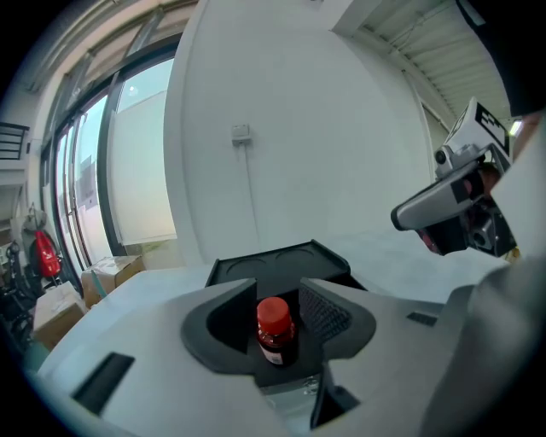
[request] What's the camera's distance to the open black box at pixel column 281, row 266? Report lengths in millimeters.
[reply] 250mm or so.
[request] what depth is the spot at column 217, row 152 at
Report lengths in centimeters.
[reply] About 52.2cm.
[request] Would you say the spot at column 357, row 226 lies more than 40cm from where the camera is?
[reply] yes
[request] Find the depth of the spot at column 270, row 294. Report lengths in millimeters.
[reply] The camera is 178mm from the spot at column 270, row 294.
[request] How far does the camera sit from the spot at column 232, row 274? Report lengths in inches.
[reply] I'd estimate 9.4in.
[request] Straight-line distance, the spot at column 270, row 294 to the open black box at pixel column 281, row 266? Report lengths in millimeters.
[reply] It comes to 77mm.
